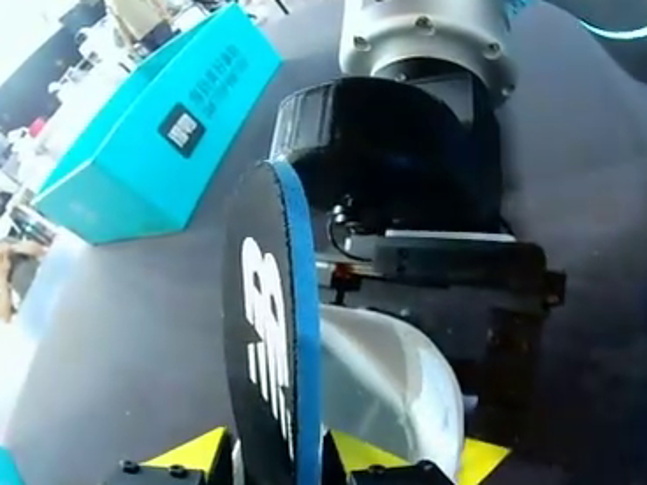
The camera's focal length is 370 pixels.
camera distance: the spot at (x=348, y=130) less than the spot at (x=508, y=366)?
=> Yep.
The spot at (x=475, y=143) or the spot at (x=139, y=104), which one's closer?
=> spot at (x=475, y=143)
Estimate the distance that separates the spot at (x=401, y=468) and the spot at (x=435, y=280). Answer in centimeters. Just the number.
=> 8.0
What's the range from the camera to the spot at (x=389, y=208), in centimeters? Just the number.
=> 13.4
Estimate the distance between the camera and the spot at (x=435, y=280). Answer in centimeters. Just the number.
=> 14.3
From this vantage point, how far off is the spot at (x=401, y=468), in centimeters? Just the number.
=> 7.9
